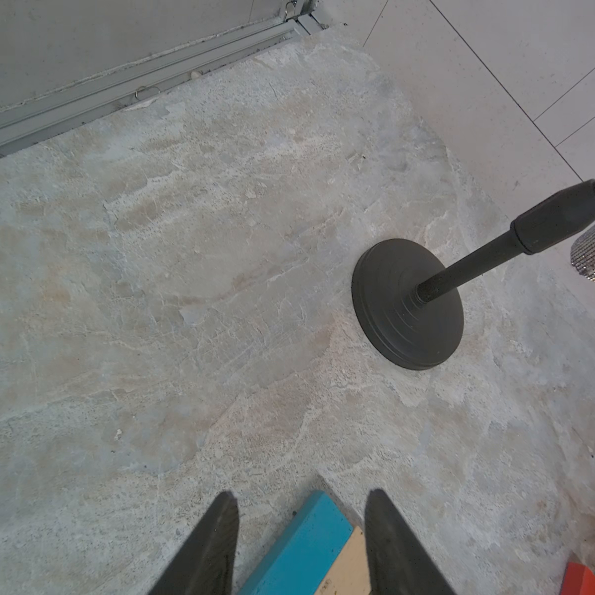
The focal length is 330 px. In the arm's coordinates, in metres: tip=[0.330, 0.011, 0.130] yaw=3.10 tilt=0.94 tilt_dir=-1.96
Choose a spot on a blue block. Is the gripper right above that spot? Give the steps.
Blue block: pixel (295, 565)
Spot straight below the gripper: (218, 480)
Offset right in the picture ≈ 0.045 m
Offset up in the picture ≈ -0.040 m
Picture right, in the arm's axes = (cos(yaw), sin(yaw)) = (cos(3.10), sin(3.10)) = (-0.999, 0.042)
Picture up, in the arm's axes = (-sin(yaw), cos(yaw)) = (-0.042, -0.999)
Move = offset right * picture right + offset up * picture up = 0.045 * (-0.999, 0.042) + (-0.040) * (-0.042, -0.999) = (-0.043, 0.042) m
New position = tip + move = (0.330, 0.011) + (-0.043, 0.042) = (0.287, 0.053) m
Length of the move = sqrt((-0.043)^2 + 0.042^2) = 0.060 m
Lined up (within 0.02 m)? 0.060 >= 0.02, so no
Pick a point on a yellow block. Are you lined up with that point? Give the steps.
Yellow block: pixel (348, 575)
Spot straight below the gripper: (218, 480)
Offset right in the picture ≈ 0.077 m
Offset up in the picture ≈ -0.048 m
Picture right, in the arm's axes = (cos(yaw), sin(yaw)) = (cos(3.10), sin(3.10)) = (-0.999, 0.042)
Picture up, in the arm's axes = (-sin(yaw), cos(yaw)) = (-0.042, -0.999)
Move = offset right * picture right + offset up * picture up = 0.077 * (-0.999, 0.042) + (-0.048) * (-0.042, -0.999) = (-0.075, 0.051) m
New position = tip + move = (0.330, 0.011) + (-0.075, 0.051) = (0.255, 0.062) m
Length of the move = sqrt((-0.075)^2 + 0.051^2) = 0.091 m
Lined up (within 0.02 m)? 0.091 >= 0.02, so no
